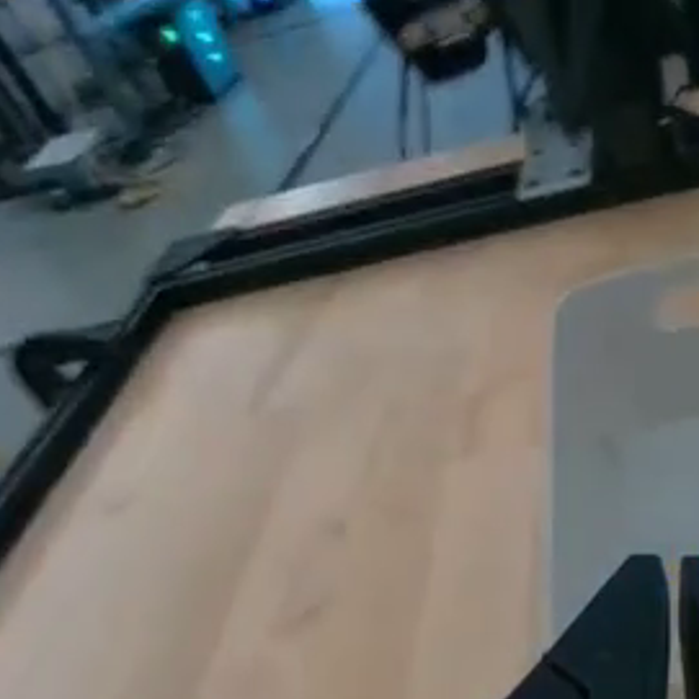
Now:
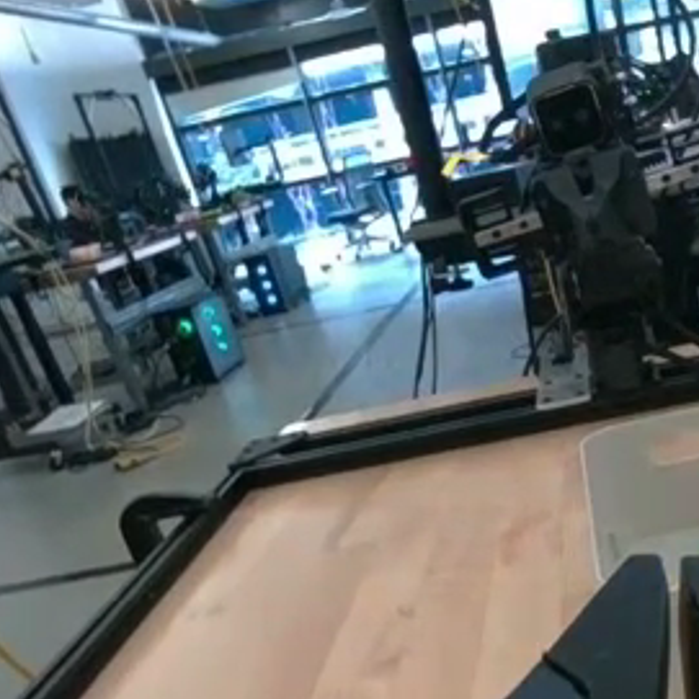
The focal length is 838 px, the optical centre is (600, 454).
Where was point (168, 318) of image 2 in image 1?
[149, 26]
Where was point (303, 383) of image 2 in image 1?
[309, 96]
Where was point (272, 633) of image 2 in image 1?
[177, 550]
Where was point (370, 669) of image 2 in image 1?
[286, 625]
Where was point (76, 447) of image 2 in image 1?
[78, 184]
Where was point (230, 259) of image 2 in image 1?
out of view
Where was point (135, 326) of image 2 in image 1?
[114, 36]
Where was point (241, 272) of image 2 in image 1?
out of view
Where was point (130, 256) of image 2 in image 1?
out of view
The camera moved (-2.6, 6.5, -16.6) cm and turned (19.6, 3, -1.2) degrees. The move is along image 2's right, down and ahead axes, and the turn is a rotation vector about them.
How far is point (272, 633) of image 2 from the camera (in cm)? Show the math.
In image 1: (177, 550)
Lens distortion: small
Corrected for the turn = (177, 550) rotated by (-19.6, -3, 1.2) degrees = (65, 862)
Parallax in y = 862 - 633 = 229 px
Pixels from centre = 862 - 454 = 408 px
Depth = (focal length × move down - pixels from centre × move ahead) / parallax = (838 × 6.5 - 408 × (-16.6)) / 229 = (5447 - (-6772.8)) / 229 = 12219.8 / 229 = 53.4 cm
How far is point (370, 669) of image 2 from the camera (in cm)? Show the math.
In image 1: (286, 625)
Lens distortion: small
Corrected for the turn = (286, 625) rotated by (-19.6, -3, 1.2) degrees = (177, 960)
Parallax in y = 960 - 669 = 291 px
Pixels from centre = 960 - 454 = 506 px
Depth = (focal length × move down - pixels from centre × move ahead) / parallax = (838 × 6.5 - 506 × (-16.6)) / 291 = (5447 - (-8399.6)) / 291 = 13846.6 / 291 = 47.6 cm
